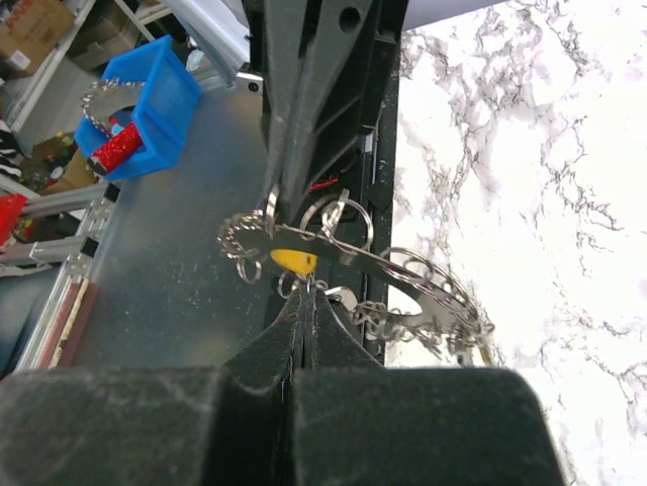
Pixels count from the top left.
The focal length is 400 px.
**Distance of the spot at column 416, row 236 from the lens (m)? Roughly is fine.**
0.46 metres.

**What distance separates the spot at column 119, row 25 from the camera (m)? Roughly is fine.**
2.24 metres.

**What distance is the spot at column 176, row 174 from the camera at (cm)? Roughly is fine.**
71 centimetres.

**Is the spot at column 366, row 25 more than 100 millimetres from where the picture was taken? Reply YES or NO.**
YES.

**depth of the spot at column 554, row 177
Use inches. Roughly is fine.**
17 inches.

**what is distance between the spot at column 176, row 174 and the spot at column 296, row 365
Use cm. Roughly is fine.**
69 centimetres.

